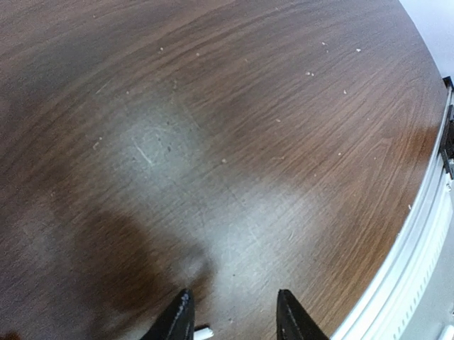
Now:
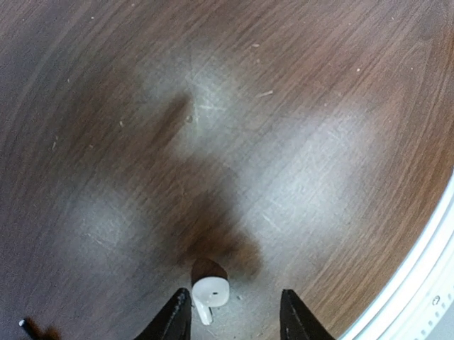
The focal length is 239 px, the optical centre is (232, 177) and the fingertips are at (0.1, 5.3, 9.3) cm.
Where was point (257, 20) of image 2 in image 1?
[282, 101]
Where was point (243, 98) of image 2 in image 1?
[264, 157]
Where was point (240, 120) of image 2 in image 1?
[258, 173]
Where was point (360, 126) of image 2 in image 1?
[335, 195]
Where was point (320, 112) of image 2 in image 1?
[311, 180]
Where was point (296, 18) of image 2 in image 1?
[306, 106]
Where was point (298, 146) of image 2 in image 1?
[293, 201]
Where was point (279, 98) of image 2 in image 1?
[287, 163]
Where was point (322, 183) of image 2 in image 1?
[305, 232]
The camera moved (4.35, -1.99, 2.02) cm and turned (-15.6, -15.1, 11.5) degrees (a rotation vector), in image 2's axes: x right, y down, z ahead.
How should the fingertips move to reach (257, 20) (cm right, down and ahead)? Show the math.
In image 1: (282, 101)
Lens distortion: large, but it mostly cancels out here
Corrected for the turn = (282, 101) rotated by (15.6, 15.1, -11.5) degrees = (338, -11)
Parallax in x = 338 - 257 = 81 px
Pixels from centre = 338 - 232 = 106 px
Depth = (focal length * move right - pixels from centre * move ahead) / parallax = (239 * 4.35 - 106 * 2.02) / 81 = (1039.65 - 214.12) / 81 = 825.53 / 81 = 10.2 cm
Right of the camera ≈ 1.2 cm
Down from the camera ≈ -7.9 cm
Offset = (right, down, depth) - fingertips = (1.2, -7.9, 10.2) - (0.1, 5.3, 9.3) = (1.1, -13.2, 0.9) cm
Is that point where the fingertips would close? no
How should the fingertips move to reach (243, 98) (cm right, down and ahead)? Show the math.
In image 1: (264, 157)
Lens distortion: small
Corrected for the turn = (264, 157) rotated by (15.6, 15.1, -11.5) degrees = (324, 70)
Parallax in x = 324 - 243 = 81 px
Pixels from centre = 324 - 232 = 92 px
Depth = (focal length * move right - pixels from centre * move ahead) / parallax = (239 * 4.35 - 92 * 2.02) / 81 = (1039.65 - 185.84) / 81 = 853.81 / 81 = 10.5 cm
Right of the camera = (x - centre x) * depth / focal length = (243 - 232) * 10.5 / 239 = 0.5 cm
Down from the camera = (y - centre y) * depth / focal length = (98 - 177) * 10.5 / 239 = -3.5 cm
Offset = (right, down, depth) - fingertips = (0.5, -3.5, 10.5) - (0.1, 5.3, 9.3) = (0.4, -8.8, 1.2) cm
Is that point where the fingertips would close? no
